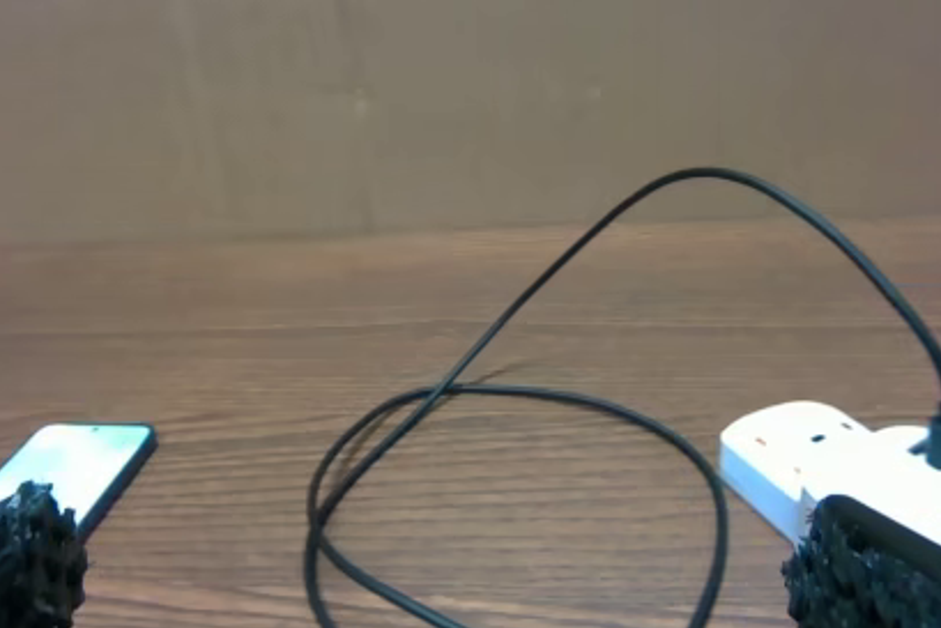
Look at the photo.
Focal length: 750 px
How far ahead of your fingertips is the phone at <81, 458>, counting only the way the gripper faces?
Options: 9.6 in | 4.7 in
9.6 in

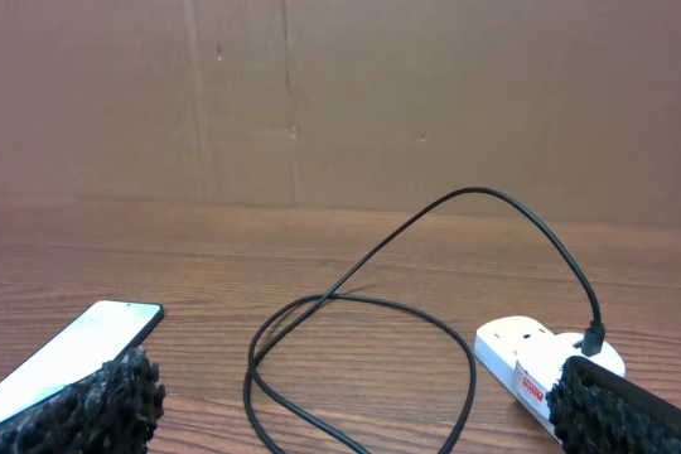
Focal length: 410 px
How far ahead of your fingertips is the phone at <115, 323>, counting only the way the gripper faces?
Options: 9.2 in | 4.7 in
9.2 in

